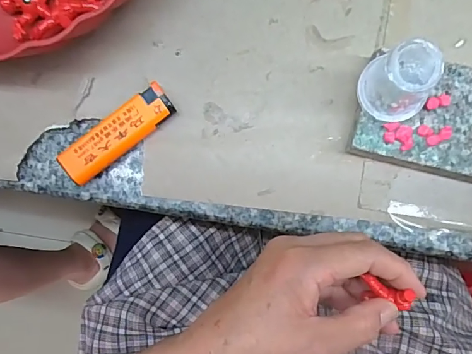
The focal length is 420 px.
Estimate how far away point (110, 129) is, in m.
0.26
